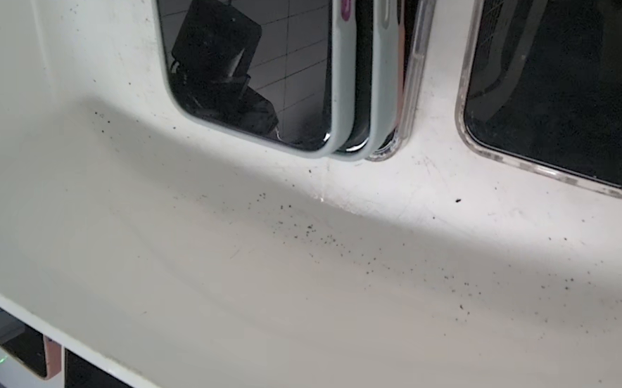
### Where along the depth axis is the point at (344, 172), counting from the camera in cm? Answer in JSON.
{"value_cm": 21.5}

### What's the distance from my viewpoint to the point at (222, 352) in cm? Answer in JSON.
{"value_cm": 20.5}

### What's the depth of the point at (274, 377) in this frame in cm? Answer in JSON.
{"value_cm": 19.2}

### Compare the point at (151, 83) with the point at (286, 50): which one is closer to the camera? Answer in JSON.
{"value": "point at (286, 50)"}

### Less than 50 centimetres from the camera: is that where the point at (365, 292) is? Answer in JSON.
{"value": true}

